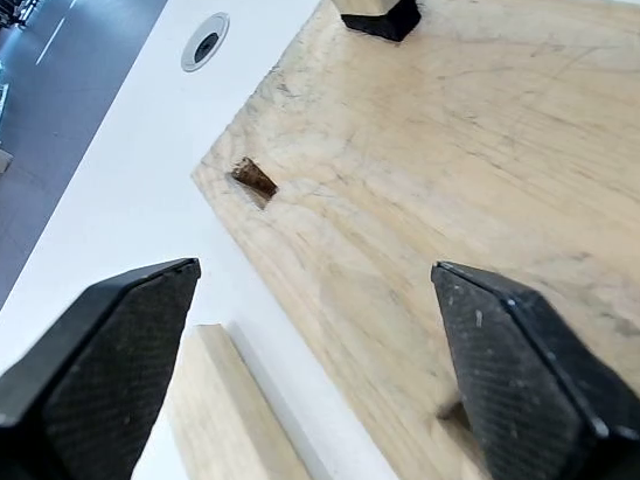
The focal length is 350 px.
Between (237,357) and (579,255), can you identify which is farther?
(237,357)

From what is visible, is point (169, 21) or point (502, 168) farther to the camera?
point (169, 21)

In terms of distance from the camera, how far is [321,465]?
127mm

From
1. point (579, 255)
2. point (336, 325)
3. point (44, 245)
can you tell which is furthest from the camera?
point (44, 245)

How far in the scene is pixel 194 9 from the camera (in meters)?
0.375

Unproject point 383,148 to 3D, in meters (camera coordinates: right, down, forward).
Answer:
(0.025, -0.035, 0.137)

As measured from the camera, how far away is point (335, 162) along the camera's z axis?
14.9cm

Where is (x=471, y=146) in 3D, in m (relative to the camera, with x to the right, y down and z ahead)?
(0.050, -0.031, 0.118)

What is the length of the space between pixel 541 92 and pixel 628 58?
0.023 meters

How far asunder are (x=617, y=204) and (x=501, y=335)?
0.059 m

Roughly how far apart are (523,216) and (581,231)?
14 mm

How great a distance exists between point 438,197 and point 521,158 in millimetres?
26

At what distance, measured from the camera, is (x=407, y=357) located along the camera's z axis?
0.103 metres

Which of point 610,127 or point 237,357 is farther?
point 237,357

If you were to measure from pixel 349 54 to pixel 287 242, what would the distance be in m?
0.095

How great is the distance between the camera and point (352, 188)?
13.9 cm

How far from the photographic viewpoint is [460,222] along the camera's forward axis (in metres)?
0.110

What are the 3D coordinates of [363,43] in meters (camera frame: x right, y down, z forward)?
(0.020, -0.091, 0.168)

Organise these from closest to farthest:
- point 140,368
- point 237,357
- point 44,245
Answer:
point 140,368
point 237,357
point 44,245

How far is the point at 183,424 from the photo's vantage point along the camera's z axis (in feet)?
0.487

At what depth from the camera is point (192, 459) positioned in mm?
139

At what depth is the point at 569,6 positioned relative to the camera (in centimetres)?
11.7
